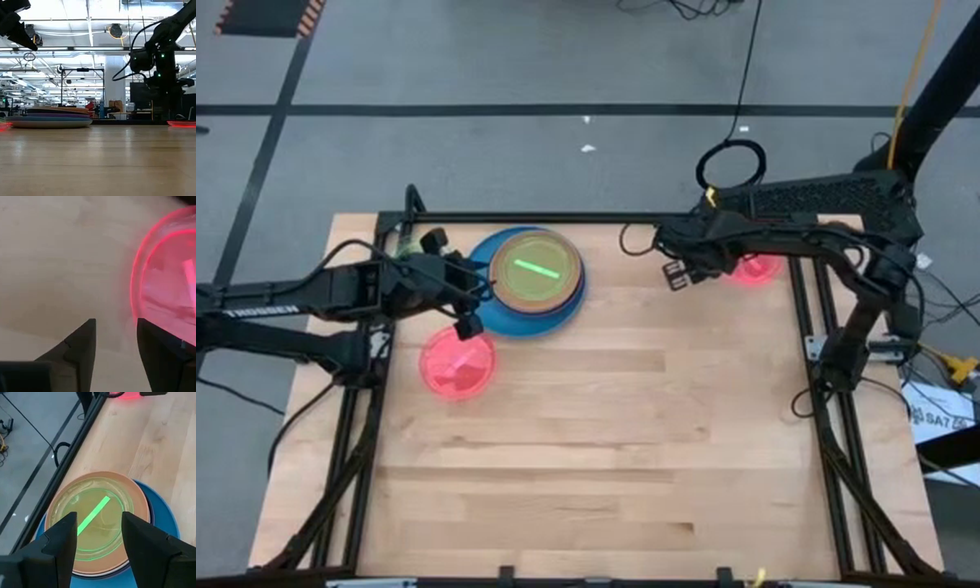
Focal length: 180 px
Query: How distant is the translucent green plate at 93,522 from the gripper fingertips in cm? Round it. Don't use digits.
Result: Twenty-one centimetres.
